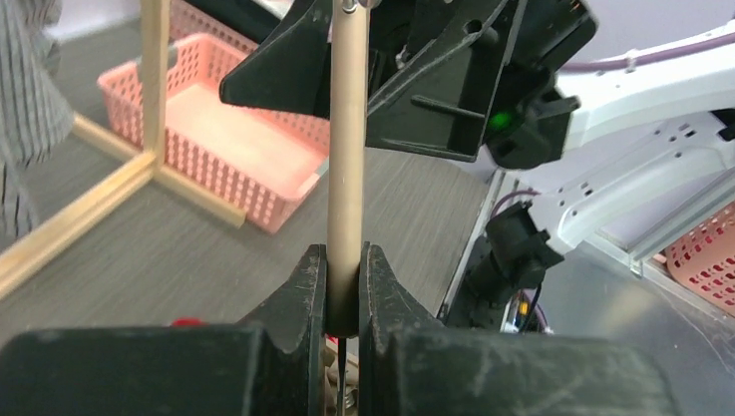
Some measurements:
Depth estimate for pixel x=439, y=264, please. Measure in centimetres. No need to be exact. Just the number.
64
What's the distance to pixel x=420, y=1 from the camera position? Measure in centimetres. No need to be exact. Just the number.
24
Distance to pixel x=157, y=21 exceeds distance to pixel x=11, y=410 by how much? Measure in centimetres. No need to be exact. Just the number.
37
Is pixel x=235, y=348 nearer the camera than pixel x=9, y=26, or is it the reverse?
pixel x=235, y=348
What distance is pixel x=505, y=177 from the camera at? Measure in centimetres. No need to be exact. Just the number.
85
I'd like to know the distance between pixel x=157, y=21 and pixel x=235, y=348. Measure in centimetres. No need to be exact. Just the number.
45
